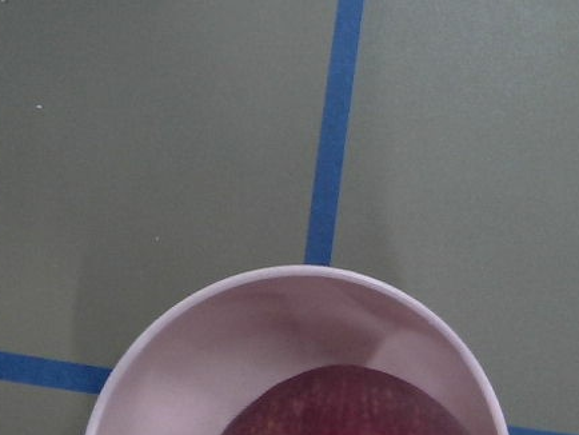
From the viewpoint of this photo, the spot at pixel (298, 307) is 8.1 in away.
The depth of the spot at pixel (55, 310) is 9.0 in.
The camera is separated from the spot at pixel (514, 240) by 9.1 in.
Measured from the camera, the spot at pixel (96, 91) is 9.1 in away.
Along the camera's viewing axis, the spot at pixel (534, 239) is 9.2 in out.
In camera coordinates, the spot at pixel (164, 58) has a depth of 9.1 in.
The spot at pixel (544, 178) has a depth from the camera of 9.2 in.
